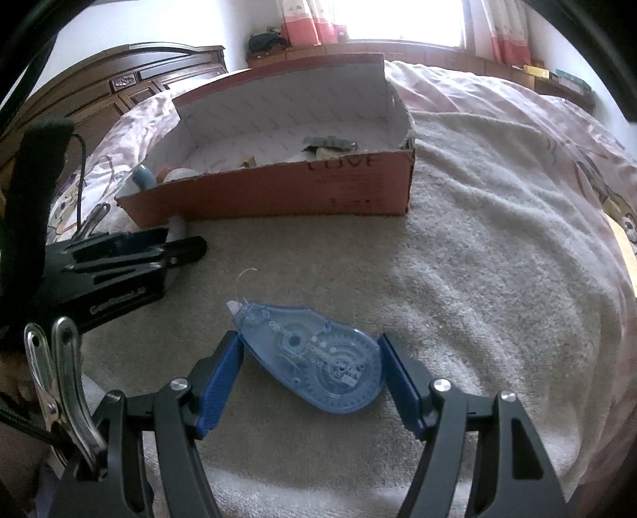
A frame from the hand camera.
Width of the blue correction-tape dispenser at pixel <328, 362> please. No need to be exact.
Answer:
37 mm
What distance separates the blue correction-tape dispenser at pixel <328, 362> from the camera? No need to be exact.
Answer:
101 mm
